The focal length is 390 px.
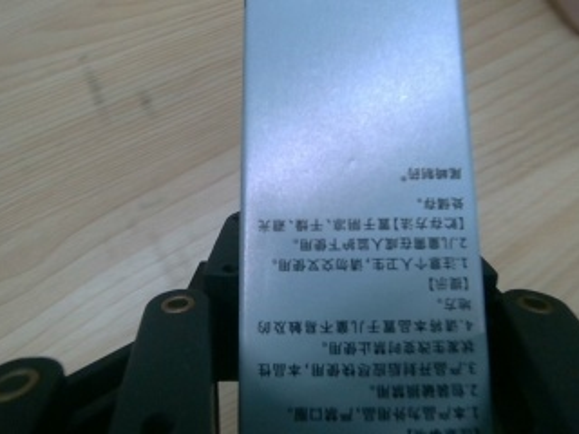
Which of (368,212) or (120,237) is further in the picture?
(120,237)

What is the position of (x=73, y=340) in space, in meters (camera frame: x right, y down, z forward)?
(-0.091, 0.052, 0.163)

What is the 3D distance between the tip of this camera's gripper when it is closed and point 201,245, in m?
0.08

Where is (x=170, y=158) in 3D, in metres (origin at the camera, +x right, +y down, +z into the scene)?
(-0.055, -0.027, 0.180)

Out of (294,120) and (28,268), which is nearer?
(294,120)

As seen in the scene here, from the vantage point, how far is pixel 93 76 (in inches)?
7.50

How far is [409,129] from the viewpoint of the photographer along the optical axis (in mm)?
69

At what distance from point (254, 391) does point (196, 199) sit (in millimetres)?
124

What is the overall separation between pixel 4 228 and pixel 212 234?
0.10m

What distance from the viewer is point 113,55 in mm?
193

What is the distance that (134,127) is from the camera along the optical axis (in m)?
0.18

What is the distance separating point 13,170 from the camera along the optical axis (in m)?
0.18

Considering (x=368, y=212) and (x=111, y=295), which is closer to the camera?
(x=368, y=212)

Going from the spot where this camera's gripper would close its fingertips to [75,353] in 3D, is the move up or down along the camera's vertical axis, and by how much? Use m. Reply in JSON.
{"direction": "down", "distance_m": 0.050}

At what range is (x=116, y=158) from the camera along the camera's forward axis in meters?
0.18

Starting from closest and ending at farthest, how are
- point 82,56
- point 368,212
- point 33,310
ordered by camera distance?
point 368,212, point 33,310, point 82,56

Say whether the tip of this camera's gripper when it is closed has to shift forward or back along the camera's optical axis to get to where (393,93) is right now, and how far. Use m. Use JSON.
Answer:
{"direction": "back", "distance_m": 0.042}

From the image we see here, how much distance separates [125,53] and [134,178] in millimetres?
66

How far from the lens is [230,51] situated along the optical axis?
0.630ft

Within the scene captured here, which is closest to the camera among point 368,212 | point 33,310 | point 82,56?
point 368,212

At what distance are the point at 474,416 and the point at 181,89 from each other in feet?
0.58

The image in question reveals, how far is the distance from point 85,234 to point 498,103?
198 millimetres

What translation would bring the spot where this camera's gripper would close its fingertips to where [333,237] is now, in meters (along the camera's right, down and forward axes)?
(-0.003, -0.003, -0.046)

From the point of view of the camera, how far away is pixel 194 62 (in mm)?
191

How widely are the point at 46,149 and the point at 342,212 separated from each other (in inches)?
6.77

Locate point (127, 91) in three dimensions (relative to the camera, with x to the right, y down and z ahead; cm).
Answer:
(-7.8, -6.1, 18.8)

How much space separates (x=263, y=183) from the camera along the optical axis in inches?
2.71
